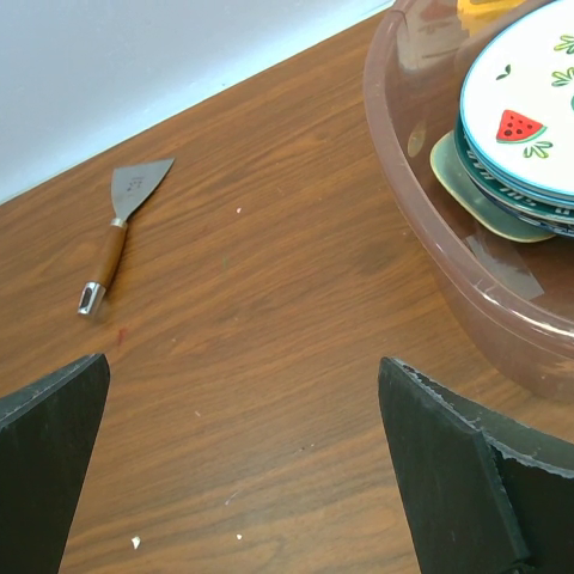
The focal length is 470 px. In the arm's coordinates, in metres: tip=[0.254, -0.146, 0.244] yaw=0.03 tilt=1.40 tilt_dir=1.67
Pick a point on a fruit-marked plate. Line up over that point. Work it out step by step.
Fruit-marked plate: pixel (550, 95)
Spot straight below the gripper: (360, 482)
Error right in the image: about 0.187 m
Error up in the image: about 0.257 m
Image right, in the arm's axes = (cos(yaw), sin(yaw)) = (cos(0.03), sin(0.03)) = (1.000, 0.030)
Image up, in the arm's axes = (-sin(yaw), cos(yaw)) = (-0.030, 1.000)
Move = error right * image right + error up * image up = 0.187 * (1.000, 0.030) + 0.257 * (-0.030, 1.000) = (0.179, 0.263) m
Goal = tip + move = (0.254, -0.146) + (0.179, 0.263) = (0.433, 0.117) m
Length of the move = sqrt(0.179^2 + 0.263^2) = 0.318 m
Lined up before the move (within 0.02 m)? 0.318 >= 0.02, so no
